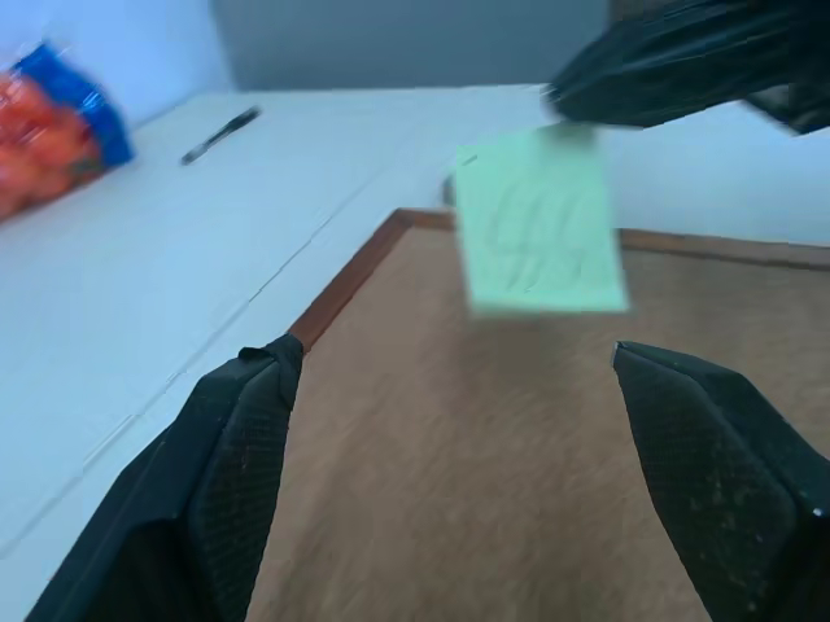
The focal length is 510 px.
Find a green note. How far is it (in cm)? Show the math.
Pixel: (540, 249)
Opposite edges: (521, 134), (550, 309)
Size in pixels = sqrt((550 - 521)**2 + (309 - 134)**2) = 177 px
True size ~ 6.2 cm
Depth = focal length * true size / size in pixels = 510 * 6.2 / 177 = 17.9 cm
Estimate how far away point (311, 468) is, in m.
0.196
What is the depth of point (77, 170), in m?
0.499
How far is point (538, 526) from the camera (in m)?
0.165
